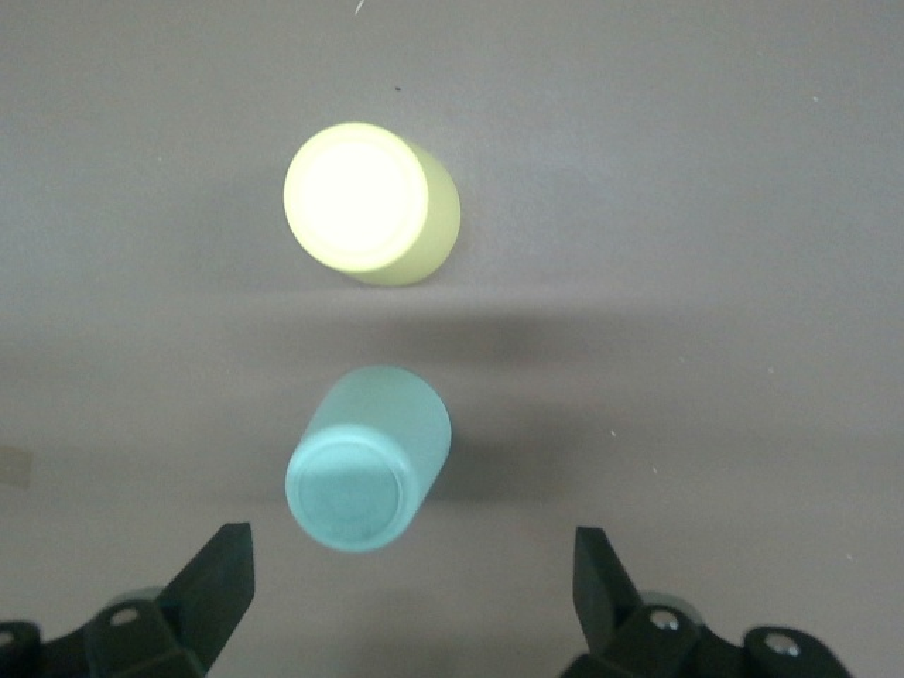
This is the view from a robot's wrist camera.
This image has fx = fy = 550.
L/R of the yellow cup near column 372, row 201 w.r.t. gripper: Left.
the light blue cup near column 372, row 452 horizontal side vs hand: Left.
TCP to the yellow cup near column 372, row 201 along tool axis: 5.6 cm.
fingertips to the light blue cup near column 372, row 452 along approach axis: 5.8 cm.
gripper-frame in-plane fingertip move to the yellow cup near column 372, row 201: 2.0 cm left, 10.7 cm up.
